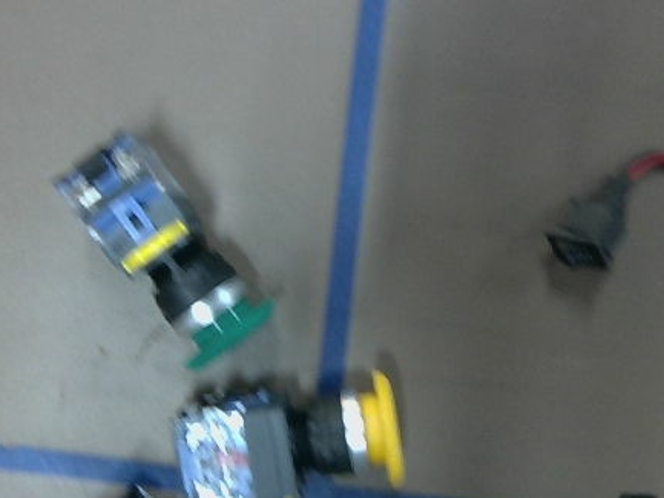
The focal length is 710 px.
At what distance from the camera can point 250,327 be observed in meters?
0.27

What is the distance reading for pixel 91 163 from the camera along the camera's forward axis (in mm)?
263

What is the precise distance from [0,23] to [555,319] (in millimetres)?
240

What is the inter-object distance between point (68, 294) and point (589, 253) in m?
0.20

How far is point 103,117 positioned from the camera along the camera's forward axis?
27.5 centimetres

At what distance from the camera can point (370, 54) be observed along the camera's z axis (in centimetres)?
27.7

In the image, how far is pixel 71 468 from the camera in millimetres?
276

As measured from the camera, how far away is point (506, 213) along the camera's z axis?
0.27 m

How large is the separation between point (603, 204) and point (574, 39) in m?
0.07

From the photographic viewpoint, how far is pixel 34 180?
0.901 ft

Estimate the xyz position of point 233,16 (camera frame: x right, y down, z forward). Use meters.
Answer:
(-0.038, -0.090, 0.276)

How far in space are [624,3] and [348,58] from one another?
10.9 cm

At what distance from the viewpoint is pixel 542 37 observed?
0.911 ft

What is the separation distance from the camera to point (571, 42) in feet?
0.91

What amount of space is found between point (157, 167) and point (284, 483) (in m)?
0.13

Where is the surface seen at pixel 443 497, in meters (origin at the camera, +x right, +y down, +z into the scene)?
(0.043, 0.096, 0.272)

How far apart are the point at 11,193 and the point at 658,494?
0.907 feet

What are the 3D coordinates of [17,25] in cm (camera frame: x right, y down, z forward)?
(-12.0, -8.5, 27.3)
